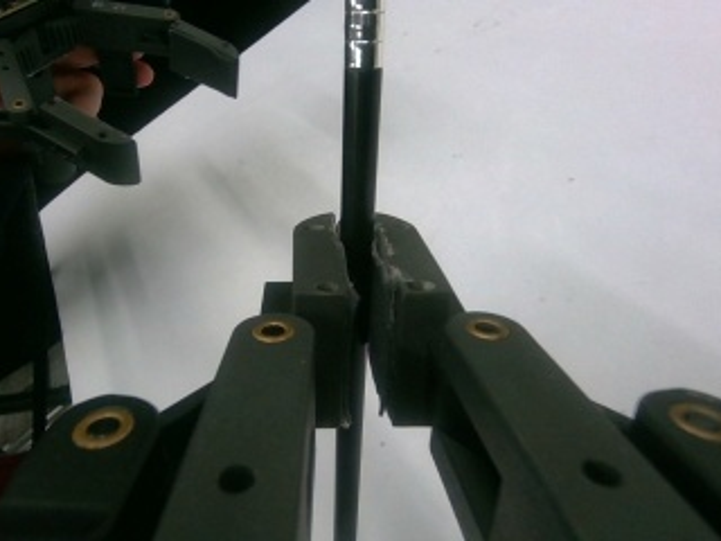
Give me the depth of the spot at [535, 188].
226 mm
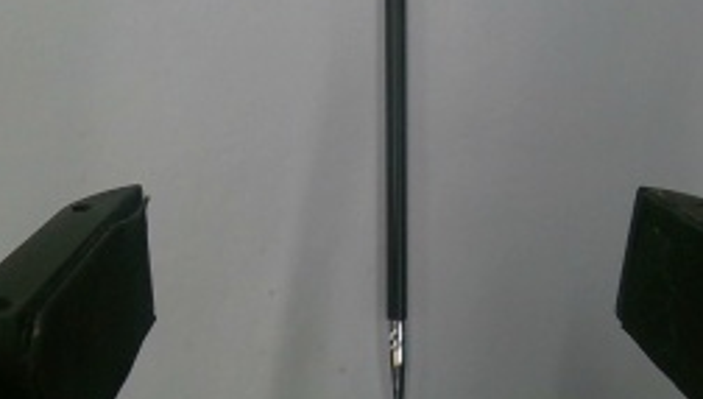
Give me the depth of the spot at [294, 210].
180 mm
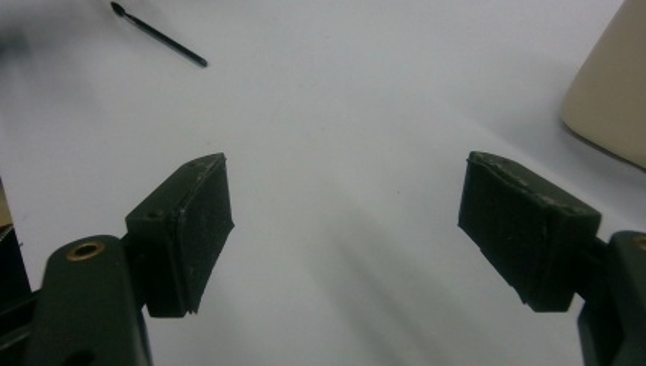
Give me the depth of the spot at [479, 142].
200 mm
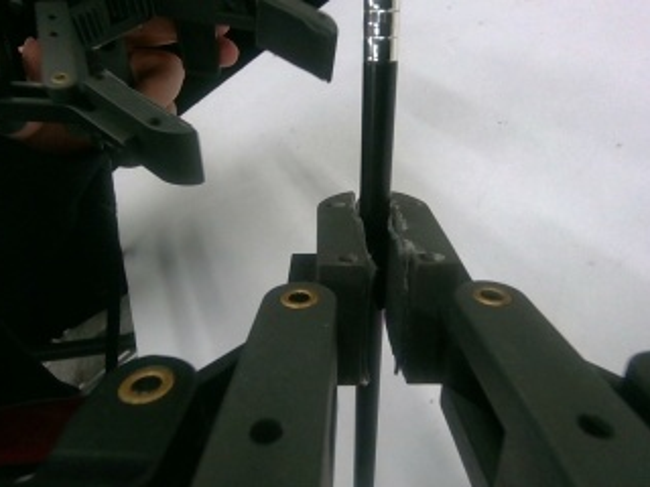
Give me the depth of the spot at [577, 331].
153 mm
